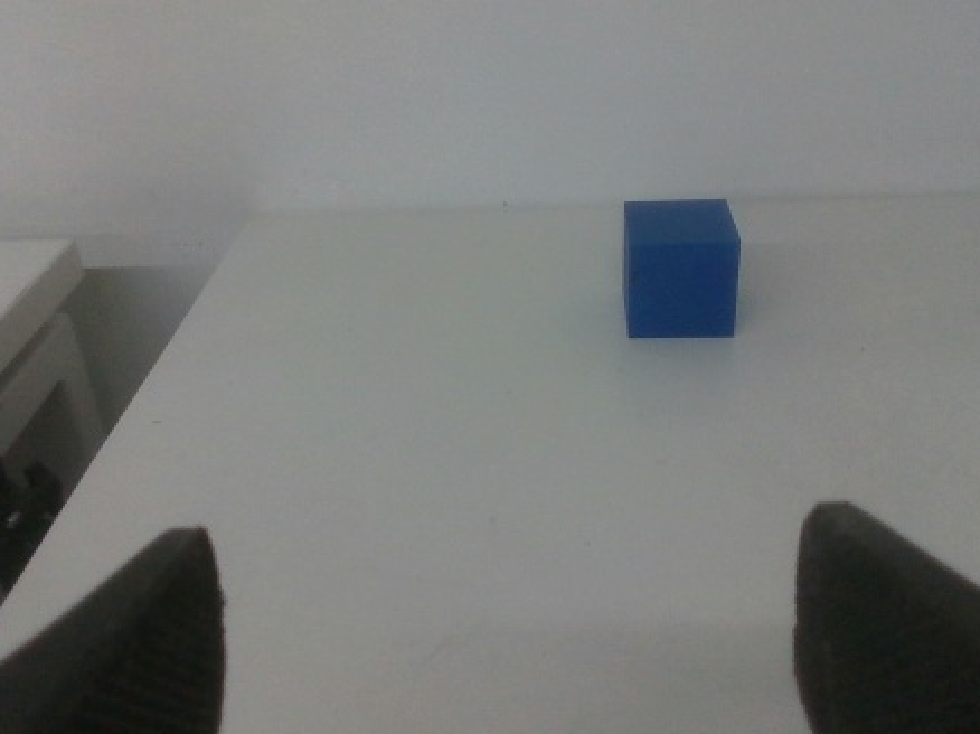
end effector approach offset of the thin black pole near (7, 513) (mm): 308
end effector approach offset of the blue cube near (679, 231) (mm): 343
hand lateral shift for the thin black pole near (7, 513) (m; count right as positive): -0.223
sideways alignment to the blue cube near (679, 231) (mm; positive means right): 86
